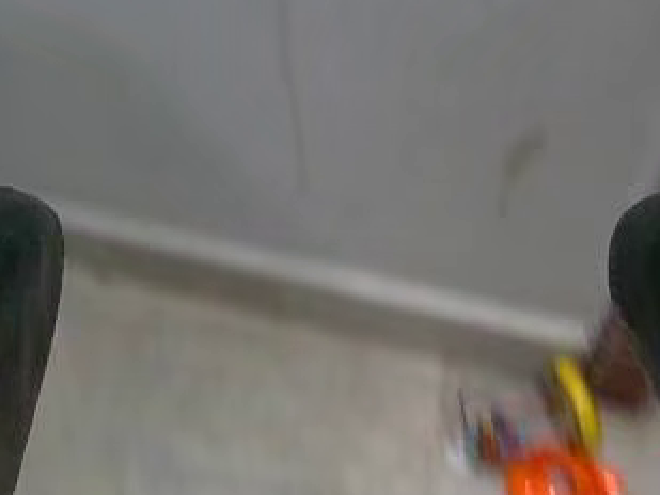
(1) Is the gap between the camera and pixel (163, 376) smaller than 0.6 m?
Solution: no
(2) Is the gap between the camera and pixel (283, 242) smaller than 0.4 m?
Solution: no
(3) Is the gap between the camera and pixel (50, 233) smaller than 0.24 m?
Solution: yes
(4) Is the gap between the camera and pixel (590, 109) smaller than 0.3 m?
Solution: no
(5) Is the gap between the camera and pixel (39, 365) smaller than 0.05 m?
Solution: no
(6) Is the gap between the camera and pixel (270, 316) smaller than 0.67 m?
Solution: no
